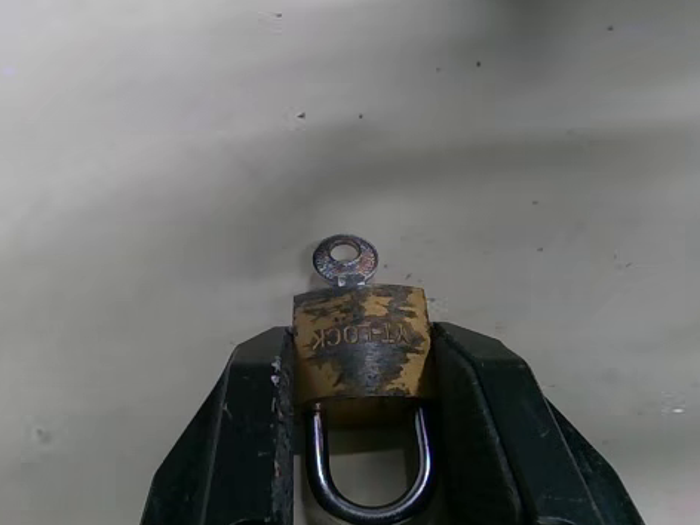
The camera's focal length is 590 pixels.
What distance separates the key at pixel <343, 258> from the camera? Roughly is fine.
11 centimeters
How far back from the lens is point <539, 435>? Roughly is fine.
7 centimeters
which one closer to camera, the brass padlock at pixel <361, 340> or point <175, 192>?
The brass padlock at pixel <361, 340>
